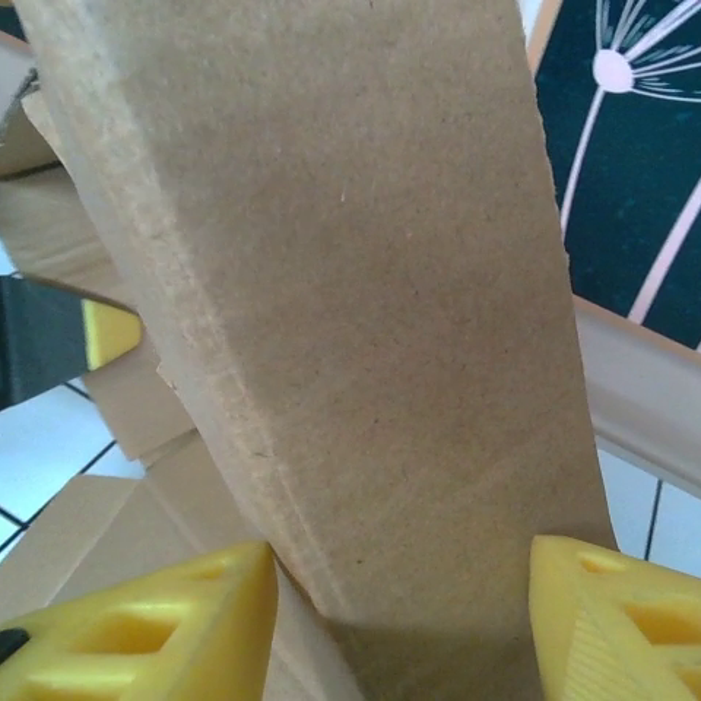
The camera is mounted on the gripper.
To get the cardboard located at (107, 532) out of the picture by the longest sideways route, do I slide it left or right?
right
Cutting the print down the middle and keeping only the right piece, would you still have most of the cardboard located at (107, 532)?
no
